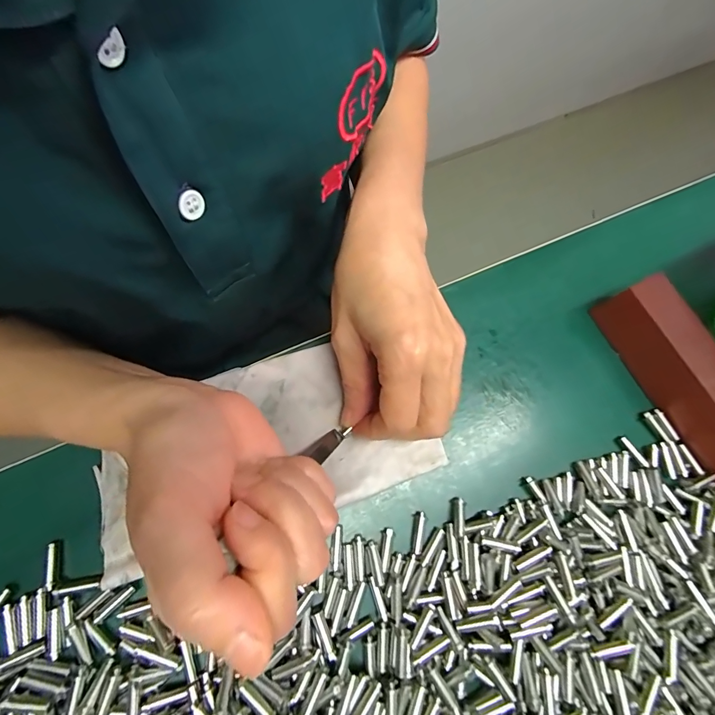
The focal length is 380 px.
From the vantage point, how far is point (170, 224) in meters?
0.141

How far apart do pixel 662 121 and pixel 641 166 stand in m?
0.164

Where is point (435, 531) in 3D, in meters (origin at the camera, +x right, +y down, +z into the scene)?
(0.043, 0.096, 0.211)

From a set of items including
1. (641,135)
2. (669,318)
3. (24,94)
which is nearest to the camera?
(24,94)

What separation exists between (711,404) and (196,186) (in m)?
0.282

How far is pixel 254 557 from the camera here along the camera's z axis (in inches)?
4.66

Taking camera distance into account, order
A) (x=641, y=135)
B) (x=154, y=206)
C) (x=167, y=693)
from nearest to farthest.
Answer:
(x=154, y=206)
(x=167, y=693)
(x=641, y=135)

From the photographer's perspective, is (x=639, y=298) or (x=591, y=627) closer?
(x=591, y=627)

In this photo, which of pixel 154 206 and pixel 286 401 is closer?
pixel 154 206

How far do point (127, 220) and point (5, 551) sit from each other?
0.189 meters

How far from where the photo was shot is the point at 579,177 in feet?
4.891

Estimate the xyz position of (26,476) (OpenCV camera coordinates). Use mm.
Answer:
(-188, 68, 217)

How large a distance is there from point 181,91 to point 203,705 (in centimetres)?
24.1

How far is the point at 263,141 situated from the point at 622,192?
1.627 m

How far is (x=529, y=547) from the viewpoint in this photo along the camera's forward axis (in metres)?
0.208

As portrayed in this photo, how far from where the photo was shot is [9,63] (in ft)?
0.334

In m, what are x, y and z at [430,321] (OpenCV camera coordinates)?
(0.035, -0.017, 0.183)

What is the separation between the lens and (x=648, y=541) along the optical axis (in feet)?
0.683

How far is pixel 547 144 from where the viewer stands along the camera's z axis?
158.2 cm

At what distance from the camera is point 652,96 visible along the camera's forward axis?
1.362m

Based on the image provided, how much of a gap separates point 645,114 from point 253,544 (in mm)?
1857

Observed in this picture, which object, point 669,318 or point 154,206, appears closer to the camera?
point 154,206

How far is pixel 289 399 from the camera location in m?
0.225
